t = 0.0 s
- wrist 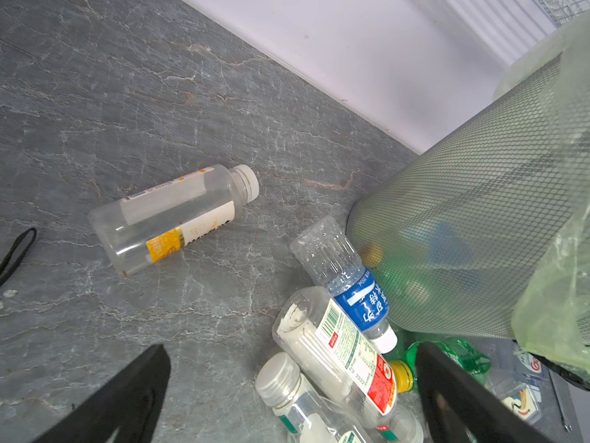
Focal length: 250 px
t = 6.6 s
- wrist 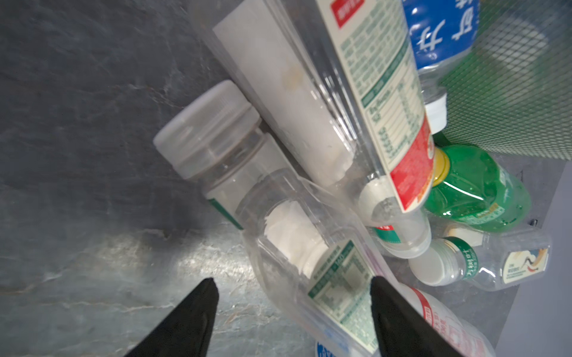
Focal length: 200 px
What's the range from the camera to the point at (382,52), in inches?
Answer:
2.7 in
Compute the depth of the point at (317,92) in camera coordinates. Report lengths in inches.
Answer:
2.9 in
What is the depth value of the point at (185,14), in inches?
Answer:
3.9 in
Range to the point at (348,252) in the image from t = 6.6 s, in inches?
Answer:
3.5 in
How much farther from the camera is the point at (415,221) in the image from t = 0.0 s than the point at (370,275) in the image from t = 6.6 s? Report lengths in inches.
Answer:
7.0 in
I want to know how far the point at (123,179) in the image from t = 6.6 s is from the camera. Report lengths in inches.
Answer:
3.9 in
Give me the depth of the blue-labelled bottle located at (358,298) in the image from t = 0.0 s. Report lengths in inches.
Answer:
10.9 in
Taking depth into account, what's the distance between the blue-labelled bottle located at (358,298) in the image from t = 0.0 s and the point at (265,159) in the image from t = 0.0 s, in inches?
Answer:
8.1 in
